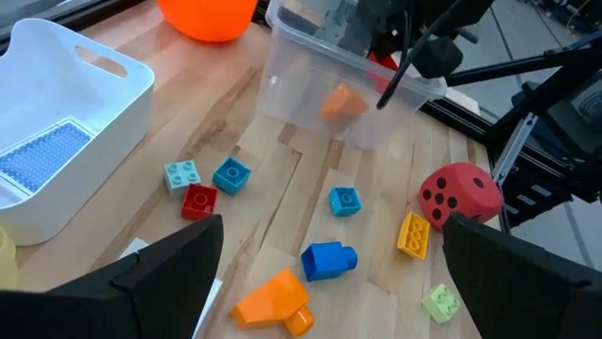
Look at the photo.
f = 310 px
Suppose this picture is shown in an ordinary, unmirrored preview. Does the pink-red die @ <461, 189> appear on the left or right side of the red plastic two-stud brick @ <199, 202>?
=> right
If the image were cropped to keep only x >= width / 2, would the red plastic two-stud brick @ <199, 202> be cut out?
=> yes
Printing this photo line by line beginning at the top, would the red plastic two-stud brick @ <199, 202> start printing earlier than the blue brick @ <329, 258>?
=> yes
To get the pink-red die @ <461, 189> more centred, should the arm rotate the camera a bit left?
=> no
